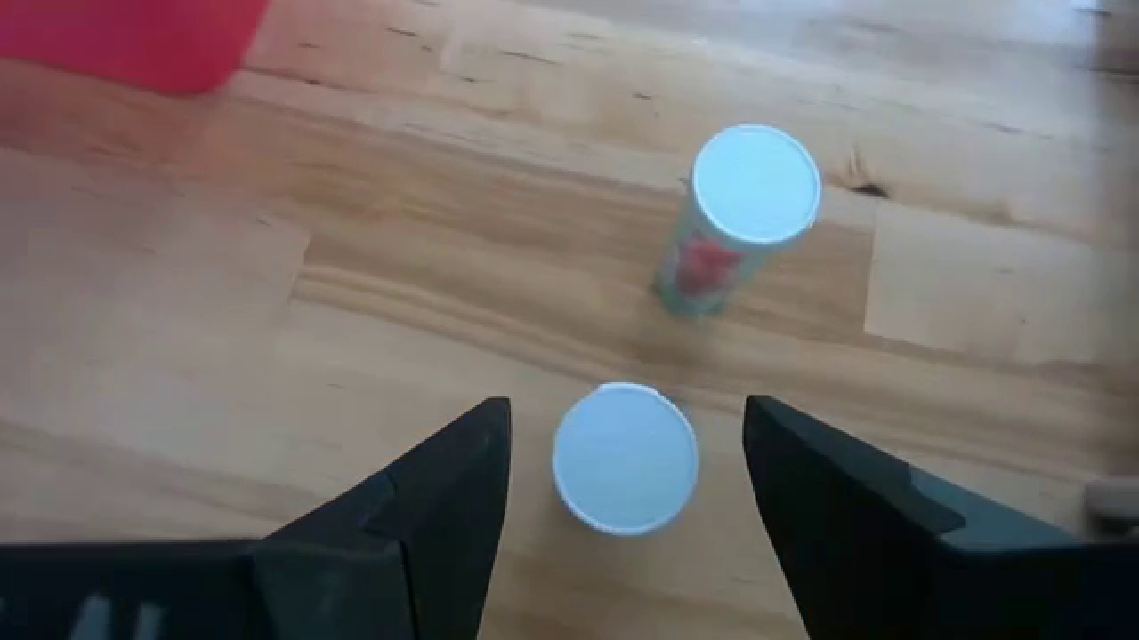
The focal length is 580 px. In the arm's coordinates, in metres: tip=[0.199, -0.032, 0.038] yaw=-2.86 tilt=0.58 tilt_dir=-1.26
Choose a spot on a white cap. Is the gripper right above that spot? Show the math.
White cap: pixel (627, 456)
Going straight down, the gripper lands at: (638, 418)
Gap right in the picture ≈ -0.002 m
Gap up in the picture ≈ -0.008 m
Picture right, in the arm's axes = (cos(yaw), sin(yaw)) = (cos(-2.86), sin(-2.86)) = (-0.961, -0.278)
Picture up, in the arm's axes = (-sin(yaw), cos(yaw)) = (0.278, -0.961)
Move = gap right × picture right + gap up × picture up = -0.002 × (-0.961, -0.278) + (-0.008) × (0.278, -0.961) = (0.000, 0.008) m
Goal = tip + move = (0.199, -0.032) + (0.000, 0.008) = (0.199, -0.024) m
Length of the move = √(0.000² + 0.008²) = 0.008 m
Lined up (within 0.02 m)? 0.008 < 0.02, so yes
